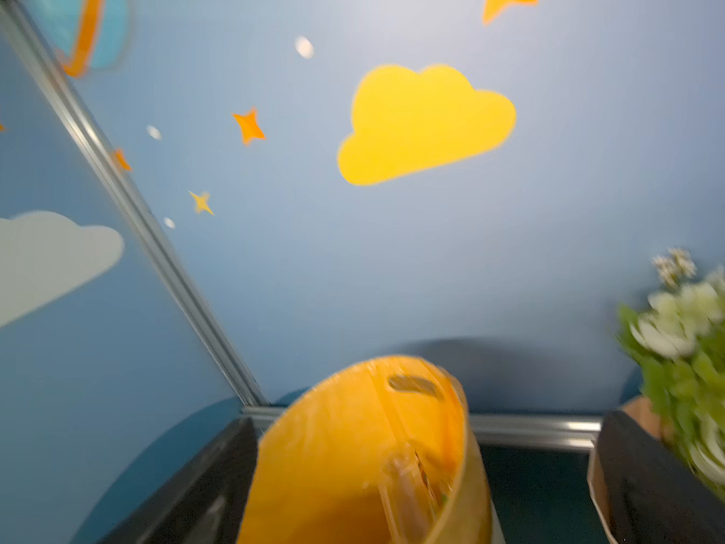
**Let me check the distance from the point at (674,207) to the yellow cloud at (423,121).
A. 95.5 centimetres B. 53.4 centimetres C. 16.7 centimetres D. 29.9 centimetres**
D. 29.9 centimetres

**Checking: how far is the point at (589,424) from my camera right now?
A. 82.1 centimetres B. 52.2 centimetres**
B. 52.2 centimetres

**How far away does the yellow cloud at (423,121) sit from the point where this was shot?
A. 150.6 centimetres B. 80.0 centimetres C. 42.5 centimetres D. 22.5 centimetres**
C. 42.5 centimetres

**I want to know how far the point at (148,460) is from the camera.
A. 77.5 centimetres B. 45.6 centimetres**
A. 77.5 centimetres

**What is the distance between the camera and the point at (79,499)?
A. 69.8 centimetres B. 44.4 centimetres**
A. 69.8 centimetres

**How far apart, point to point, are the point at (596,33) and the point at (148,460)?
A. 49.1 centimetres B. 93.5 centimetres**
B. 93.5 centimetres

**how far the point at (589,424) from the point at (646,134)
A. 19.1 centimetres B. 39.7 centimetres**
B. 39.7 centimetres

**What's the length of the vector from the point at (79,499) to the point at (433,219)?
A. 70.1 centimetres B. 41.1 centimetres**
A. 70.1 centimetres

